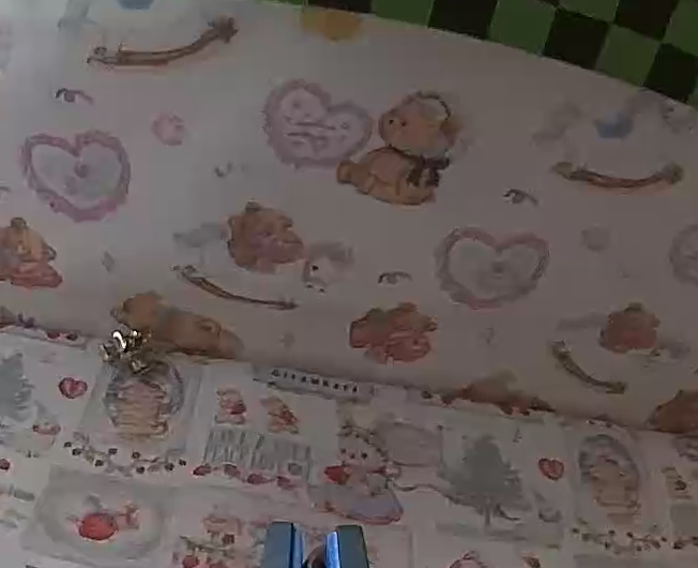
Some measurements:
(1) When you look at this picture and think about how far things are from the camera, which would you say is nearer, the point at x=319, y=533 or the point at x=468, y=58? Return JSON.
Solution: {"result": "point at x=468, y=58"}
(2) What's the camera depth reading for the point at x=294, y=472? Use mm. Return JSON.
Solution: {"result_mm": 204}
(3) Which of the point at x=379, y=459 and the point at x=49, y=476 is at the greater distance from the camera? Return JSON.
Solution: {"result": "point at x=379, y=459"}
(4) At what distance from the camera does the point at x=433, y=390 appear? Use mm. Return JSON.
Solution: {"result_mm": 246}
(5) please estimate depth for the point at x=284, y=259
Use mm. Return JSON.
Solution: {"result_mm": 207}
